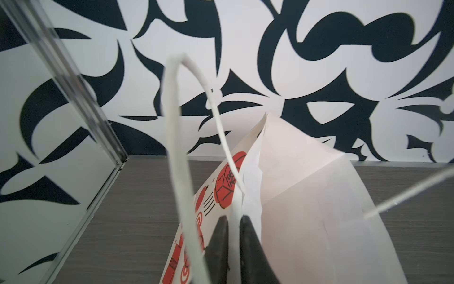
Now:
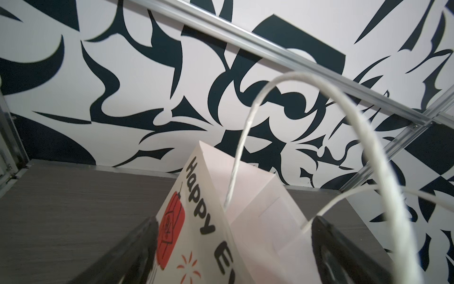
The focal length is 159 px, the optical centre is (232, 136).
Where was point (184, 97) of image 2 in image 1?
[230, 71]
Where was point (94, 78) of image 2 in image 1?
[150, 74]
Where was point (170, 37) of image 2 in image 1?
[202, 0]
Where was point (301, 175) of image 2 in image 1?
[410, 146]
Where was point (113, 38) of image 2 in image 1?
[153, 25]
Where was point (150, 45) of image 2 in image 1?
[185, 18]
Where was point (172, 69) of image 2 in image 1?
[212, 39]
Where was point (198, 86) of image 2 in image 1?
[244, 52]
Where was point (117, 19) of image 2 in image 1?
[151, 3]
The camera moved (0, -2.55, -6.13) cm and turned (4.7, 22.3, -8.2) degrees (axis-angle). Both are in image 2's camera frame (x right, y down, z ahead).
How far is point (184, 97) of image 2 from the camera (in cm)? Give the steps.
In image 1: (230, 71)
Lens distortion: small, but non-square pixels can throw off triangulation
Depth ~ 39.6 cm
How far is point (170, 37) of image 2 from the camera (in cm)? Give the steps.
In image 1: (202, 0)
Lens distortion: small, but non-square pixels can throw off triangulation
Depth ~ 31.7 cm
